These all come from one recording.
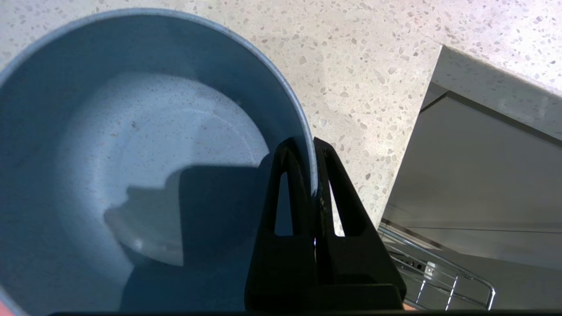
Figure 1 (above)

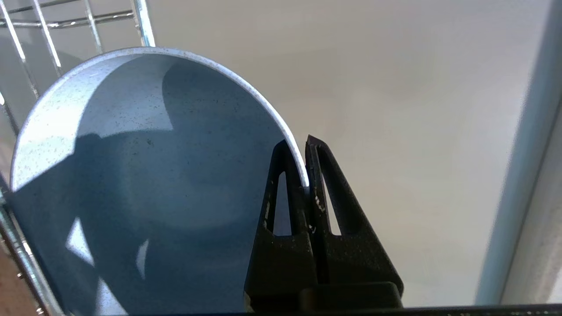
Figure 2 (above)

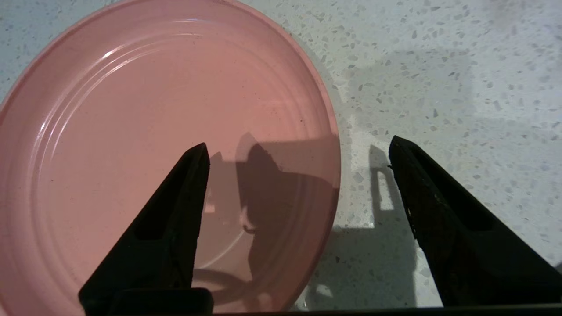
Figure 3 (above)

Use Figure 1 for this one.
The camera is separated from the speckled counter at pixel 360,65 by 0.174 meters.
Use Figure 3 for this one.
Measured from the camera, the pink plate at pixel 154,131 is 0.172 meters away.
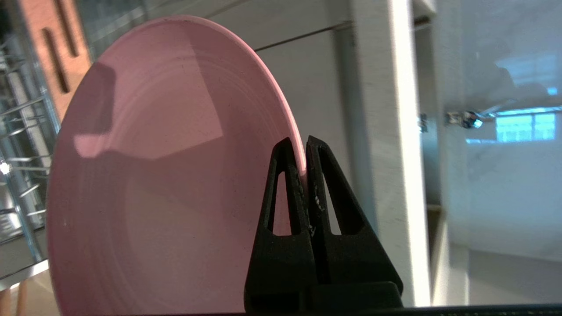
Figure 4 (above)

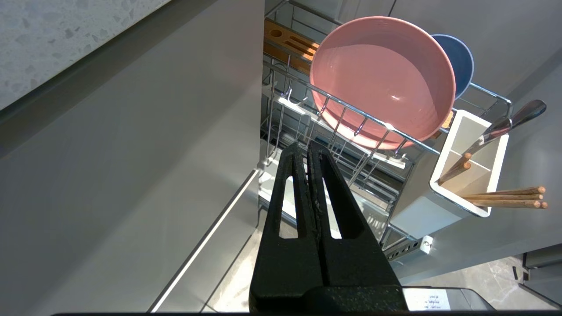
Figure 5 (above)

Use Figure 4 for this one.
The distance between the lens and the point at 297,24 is 0.337 meters.
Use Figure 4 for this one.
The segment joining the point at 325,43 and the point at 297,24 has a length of 0.043 meters.
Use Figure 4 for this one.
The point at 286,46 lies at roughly 0.352 meters from the camera.
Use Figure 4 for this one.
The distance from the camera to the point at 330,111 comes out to 0.344 meters.
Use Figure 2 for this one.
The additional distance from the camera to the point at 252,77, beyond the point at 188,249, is 0.045 meters.
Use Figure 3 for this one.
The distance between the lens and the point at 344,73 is 0.163 meters.
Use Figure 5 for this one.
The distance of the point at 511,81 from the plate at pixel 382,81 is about 0.266 meters.
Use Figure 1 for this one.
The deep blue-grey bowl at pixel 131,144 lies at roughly 0.154 meters from the camera.
